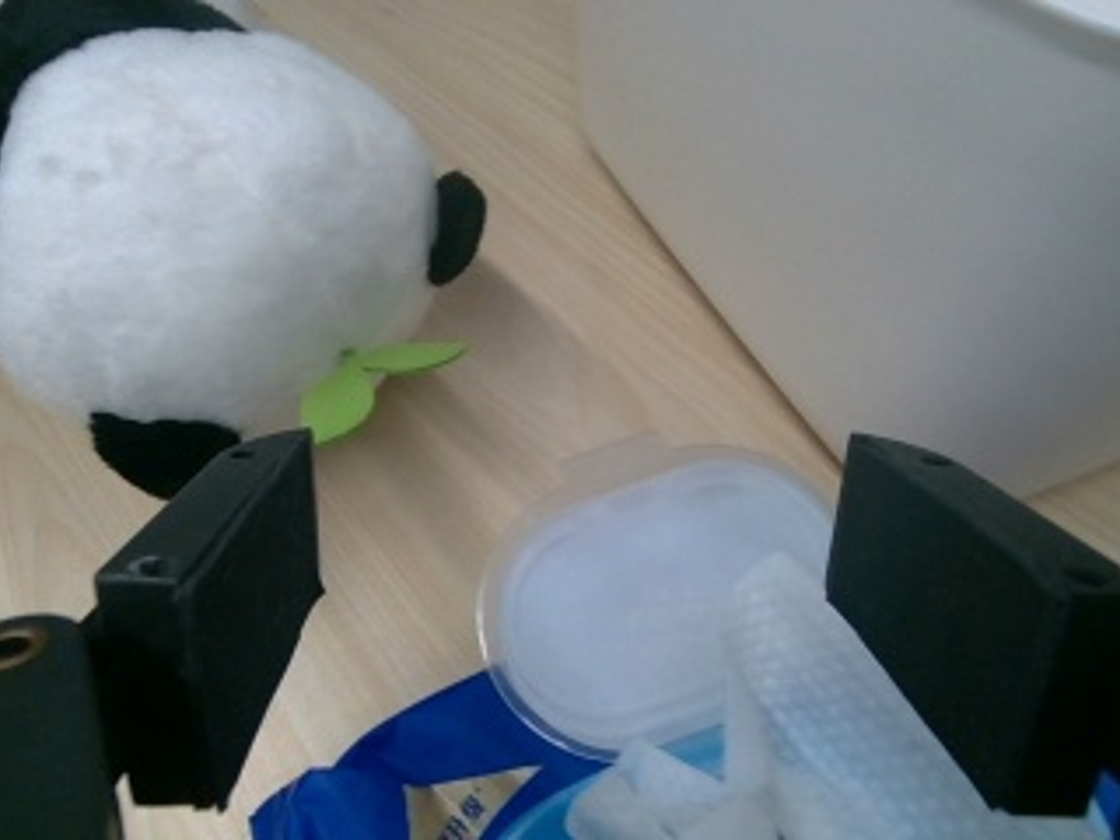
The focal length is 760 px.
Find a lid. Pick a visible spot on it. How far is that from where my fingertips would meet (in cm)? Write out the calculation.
Where the fingertips would meet: pixel (560, 464), depth ≈ 11.2 cm
Lid: pixel (621, 561), depth ≈ 18.2 cm
Ahead = object depth − fingertip depth = 18.2 − 11.2 = 7.0 cm
Right of the fingertips ≈ 2.0 cm
Down from the fingertips ≈ 2.7 cm
Straight-line distance = √(ahead² + right² + down²) = √(7.0² + 2.0² + 2.7²) = 7.8 cm
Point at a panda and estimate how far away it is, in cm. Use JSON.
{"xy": [173, 218], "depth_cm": 17.0}
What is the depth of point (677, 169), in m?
0.261
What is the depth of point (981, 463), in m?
0.195
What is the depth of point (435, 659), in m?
0.217
